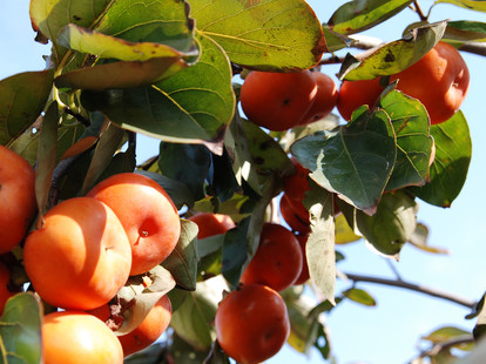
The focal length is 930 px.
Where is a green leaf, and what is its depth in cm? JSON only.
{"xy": [176, 101], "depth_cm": 59.6}
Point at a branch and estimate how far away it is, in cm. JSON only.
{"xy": [413, 289], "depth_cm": 111.5}
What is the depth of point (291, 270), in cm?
79.8
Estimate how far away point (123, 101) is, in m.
0.597
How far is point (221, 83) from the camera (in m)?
0.583
